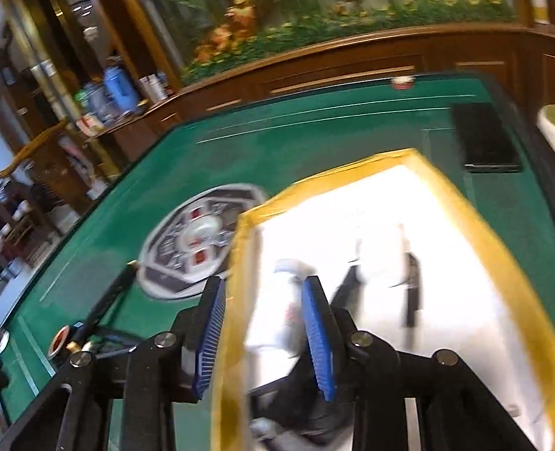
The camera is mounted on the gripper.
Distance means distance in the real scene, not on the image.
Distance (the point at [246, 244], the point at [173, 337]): 195 mm
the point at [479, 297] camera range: 162 mm
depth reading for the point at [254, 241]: 282 mm
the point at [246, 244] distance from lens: 271 mm
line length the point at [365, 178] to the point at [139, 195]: 437 mm
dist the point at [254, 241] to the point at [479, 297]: 207 mm
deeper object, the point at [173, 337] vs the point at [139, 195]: The point at [139, 195]
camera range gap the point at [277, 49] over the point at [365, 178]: 882 mm
